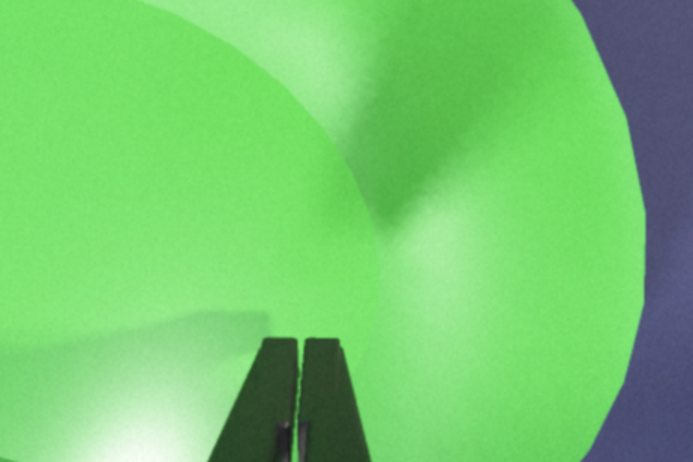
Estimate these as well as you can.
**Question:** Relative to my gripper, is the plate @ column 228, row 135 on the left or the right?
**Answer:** left

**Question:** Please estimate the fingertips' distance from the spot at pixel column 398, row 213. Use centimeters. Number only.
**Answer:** 2.8

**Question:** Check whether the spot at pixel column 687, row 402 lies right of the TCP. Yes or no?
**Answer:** Yes.

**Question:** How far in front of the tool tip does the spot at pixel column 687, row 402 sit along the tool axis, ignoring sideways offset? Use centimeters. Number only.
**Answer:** 1.3

